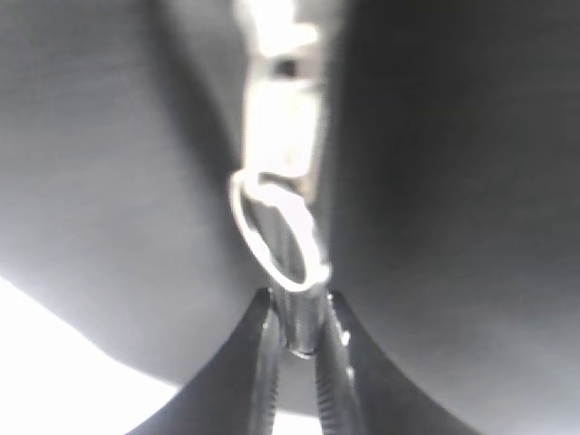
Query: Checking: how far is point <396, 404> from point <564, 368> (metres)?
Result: I get 0.115 metres.
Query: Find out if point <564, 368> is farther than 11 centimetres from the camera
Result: Yep
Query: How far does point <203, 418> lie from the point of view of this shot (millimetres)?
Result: That's 65 millimetres.
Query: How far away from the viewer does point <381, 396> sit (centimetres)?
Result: It's about 7.2 centimetres away.
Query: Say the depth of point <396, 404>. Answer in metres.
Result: Estimated at 0.069 metres.
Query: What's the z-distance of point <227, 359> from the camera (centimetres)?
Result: Roughly 8.4 centimetres.
